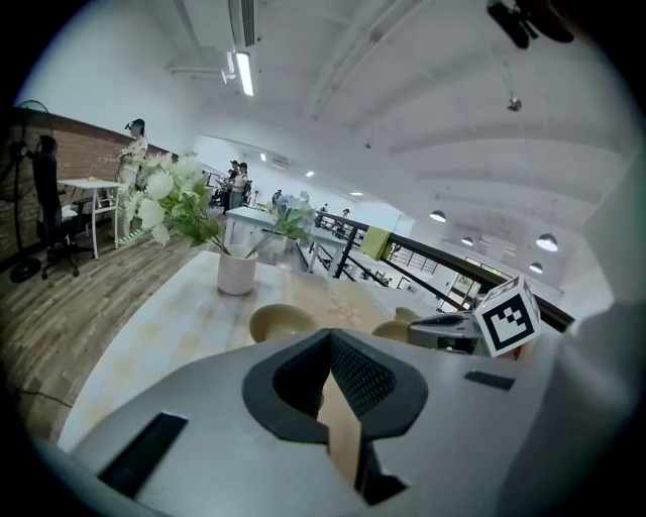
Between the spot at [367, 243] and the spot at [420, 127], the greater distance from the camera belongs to the spot at [420, 127].
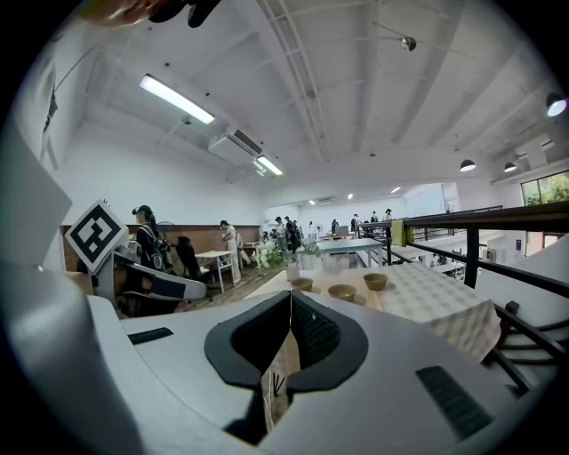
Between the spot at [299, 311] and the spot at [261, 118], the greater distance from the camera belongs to the spot at [261, 118].
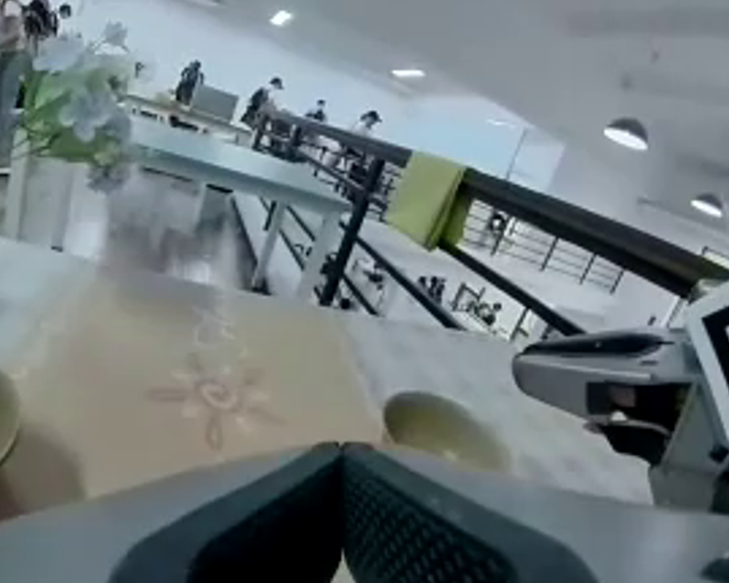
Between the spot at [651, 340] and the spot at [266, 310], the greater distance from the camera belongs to the spot at [266, 310].
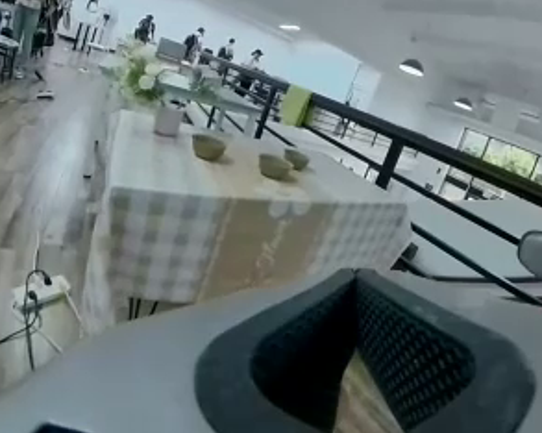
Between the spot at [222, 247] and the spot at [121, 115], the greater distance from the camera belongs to the spot at [121, 115].
